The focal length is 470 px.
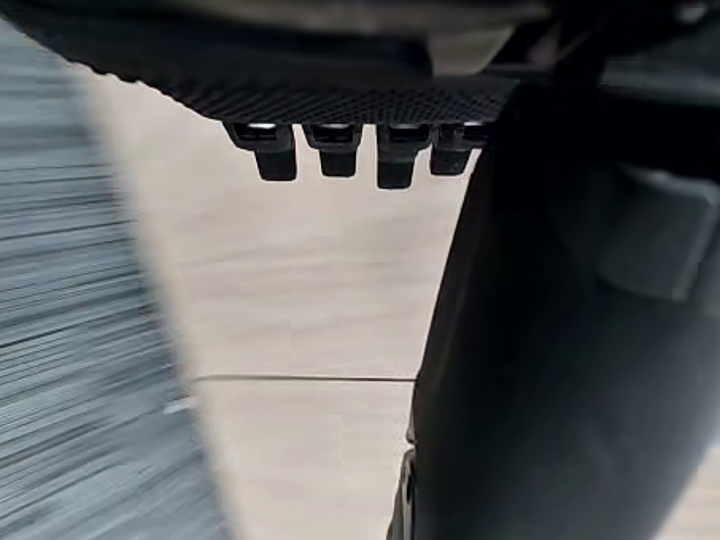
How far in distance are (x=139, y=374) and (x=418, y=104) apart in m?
0.684

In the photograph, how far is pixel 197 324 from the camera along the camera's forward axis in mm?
572

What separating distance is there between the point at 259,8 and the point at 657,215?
4.1 cm

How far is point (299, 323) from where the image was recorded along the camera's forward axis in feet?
1.476

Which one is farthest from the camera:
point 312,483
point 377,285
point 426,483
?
point 312,483

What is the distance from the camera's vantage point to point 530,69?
5.1 centimetres

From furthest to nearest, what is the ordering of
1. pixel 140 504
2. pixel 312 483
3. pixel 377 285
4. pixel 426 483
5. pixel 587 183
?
pixel 140 504 > pixel 312 483 > pixel 377 285 > pixel 426 483 > pixel 587 183

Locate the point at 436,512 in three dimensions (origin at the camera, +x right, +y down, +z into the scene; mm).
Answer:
(10, 32, 63)

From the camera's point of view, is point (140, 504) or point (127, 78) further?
point (140, 504)

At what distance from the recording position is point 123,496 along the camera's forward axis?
616 millimetres

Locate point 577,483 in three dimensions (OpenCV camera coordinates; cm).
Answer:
(2.3, 2.3, 5.2)

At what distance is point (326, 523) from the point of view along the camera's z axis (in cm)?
49.1

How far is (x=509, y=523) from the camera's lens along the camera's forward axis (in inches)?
2.21

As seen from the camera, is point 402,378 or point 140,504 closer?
point 402,378

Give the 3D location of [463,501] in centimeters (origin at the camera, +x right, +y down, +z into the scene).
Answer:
(1.3, 2.8, 5.9)

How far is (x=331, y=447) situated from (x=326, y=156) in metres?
0.374

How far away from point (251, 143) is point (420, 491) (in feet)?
0.298

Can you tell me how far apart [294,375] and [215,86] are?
1.423 feet

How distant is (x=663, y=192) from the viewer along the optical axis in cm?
4.0

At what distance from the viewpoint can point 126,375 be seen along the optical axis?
64.2 cm

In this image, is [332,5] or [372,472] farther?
[372,472]

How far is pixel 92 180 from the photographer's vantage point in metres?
0.647

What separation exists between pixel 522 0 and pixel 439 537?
0.209ft
